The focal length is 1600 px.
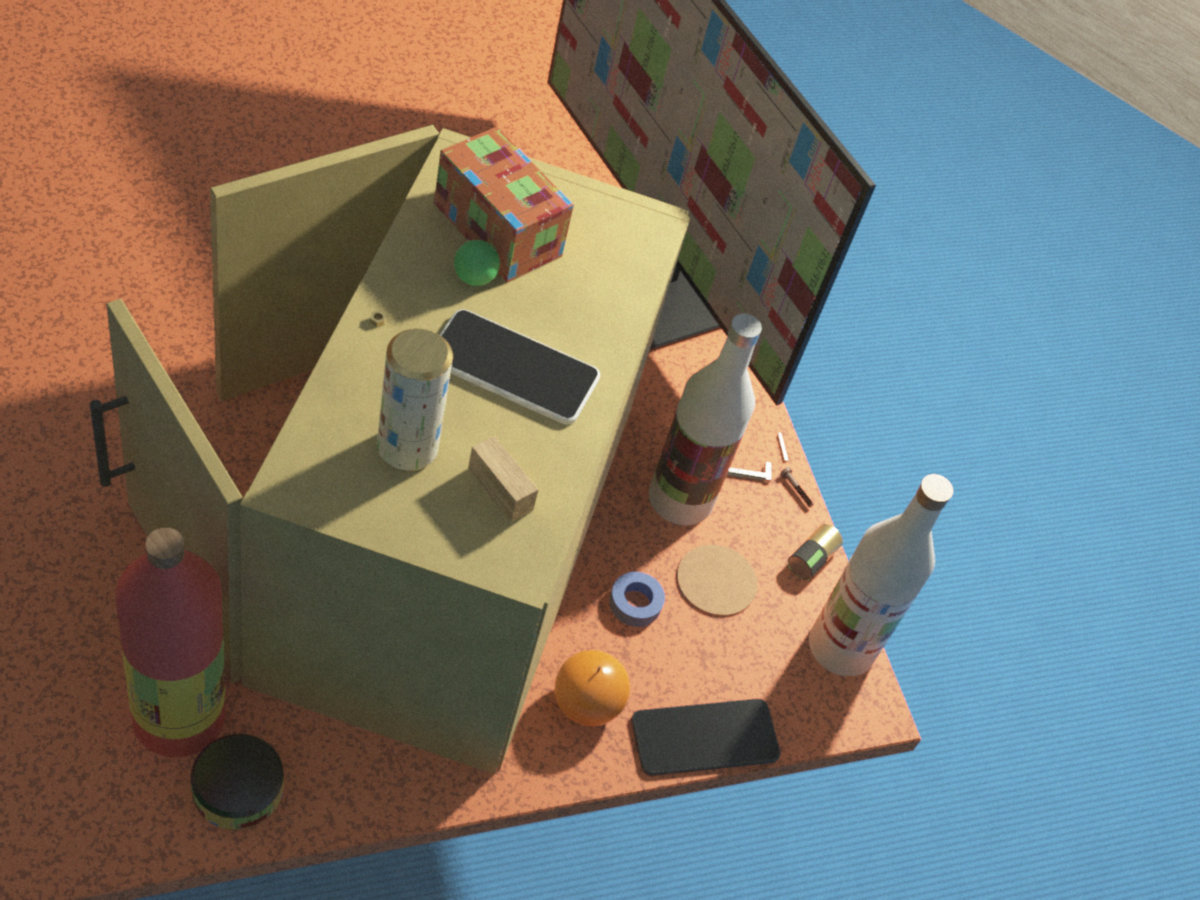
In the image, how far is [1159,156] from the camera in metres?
3.46

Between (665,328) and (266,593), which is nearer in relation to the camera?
(266,593)

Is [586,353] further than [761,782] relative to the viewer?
No

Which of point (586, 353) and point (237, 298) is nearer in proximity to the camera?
point (586, 353)

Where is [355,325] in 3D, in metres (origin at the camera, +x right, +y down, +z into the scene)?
(-0.223, -0.113, 1.458)

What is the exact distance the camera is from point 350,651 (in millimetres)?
1463

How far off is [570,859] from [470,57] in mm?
1136

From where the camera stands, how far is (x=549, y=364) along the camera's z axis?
1.46 m

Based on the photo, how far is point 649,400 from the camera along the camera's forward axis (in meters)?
1.88

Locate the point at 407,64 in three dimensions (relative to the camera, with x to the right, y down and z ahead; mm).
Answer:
(-259, -519, 2155)

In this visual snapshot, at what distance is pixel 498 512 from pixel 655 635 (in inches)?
15.35

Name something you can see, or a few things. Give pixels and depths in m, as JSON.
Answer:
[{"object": "phone", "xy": [519, 367], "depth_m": 1.451}]

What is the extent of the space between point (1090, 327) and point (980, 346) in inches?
9.89

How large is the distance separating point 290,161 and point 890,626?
954mm

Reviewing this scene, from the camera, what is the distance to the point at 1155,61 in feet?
11.33

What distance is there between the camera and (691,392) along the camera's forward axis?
1645 mm

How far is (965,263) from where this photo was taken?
3.16 metres

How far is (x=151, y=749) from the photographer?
4.991 ft
